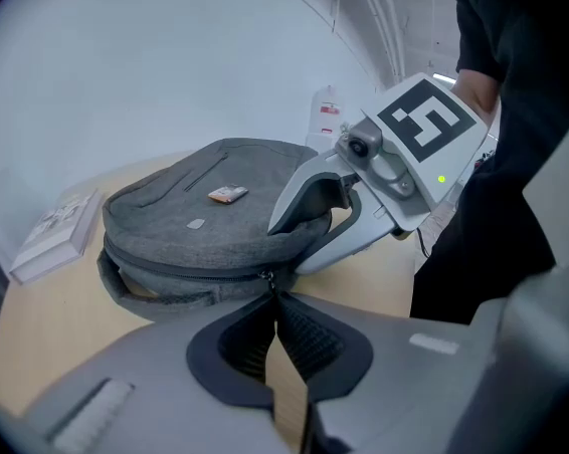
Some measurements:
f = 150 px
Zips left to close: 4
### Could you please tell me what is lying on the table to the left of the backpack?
A thick book or box with a printed cover is on the table to the left of the backpack.

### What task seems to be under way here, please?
Opening or closing a backpack's zip

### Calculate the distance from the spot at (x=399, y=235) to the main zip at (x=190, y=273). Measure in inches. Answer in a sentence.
It comes to 7.5 in.

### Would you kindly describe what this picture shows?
Two grippers are working on a grey backpack lying on a light wooden table, with a person in dark clothing standing at the right.

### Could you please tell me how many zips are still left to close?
There are 4 zips left to close.

